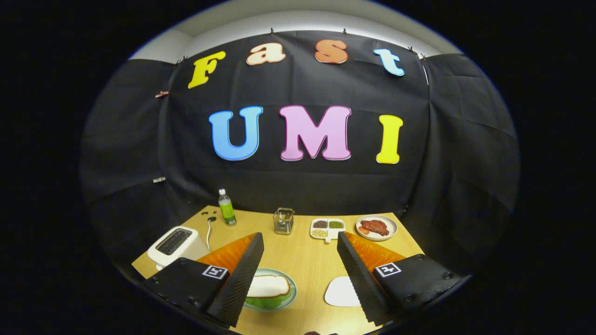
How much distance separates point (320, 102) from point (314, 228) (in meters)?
0.702

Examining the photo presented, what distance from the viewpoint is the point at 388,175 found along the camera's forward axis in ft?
2.536

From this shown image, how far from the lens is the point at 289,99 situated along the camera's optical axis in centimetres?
69.6

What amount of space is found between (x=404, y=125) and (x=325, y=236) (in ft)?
2.606

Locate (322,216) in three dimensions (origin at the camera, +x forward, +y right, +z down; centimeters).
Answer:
(80.7, 11.2, 27.1)

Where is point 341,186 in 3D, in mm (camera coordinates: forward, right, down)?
(803, 208, 81)

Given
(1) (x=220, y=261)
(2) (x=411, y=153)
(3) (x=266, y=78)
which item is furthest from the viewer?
(2) (x=411, y=153)

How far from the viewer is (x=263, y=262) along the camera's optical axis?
0.460 m

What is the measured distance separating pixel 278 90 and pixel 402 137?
29.05 inches

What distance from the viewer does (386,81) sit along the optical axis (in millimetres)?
626

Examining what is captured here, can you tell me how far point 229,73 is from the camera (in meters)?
0.656

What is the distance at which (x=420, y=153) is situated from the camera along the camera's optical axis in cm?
72.7

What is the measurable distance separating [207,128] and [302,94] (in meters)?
0.592

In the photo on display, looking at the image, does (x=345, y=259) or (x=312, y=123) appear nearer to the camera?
(x=345, y=259)

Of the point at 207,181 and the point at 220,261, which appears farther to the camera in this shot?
the point at 207,181

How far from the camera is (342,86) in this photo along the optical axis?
661 millimetres

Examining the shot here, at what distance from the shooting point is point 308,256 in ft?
1.631

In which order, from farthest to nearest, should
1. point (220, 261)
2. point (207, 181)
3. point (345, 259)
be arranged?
point (207, 181), point (345, 259), point (220, 261)

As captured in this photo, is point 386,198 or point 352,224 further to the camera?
point 386,198

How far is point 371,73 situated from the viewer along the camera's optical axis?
622mm

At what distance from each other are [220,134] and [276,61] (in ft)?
1.933

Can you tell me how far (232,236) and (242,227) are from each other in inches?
3.51

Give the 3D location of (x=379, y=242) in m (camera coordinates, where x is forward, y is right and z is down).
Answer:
(0.526, 0.325, 0.335)
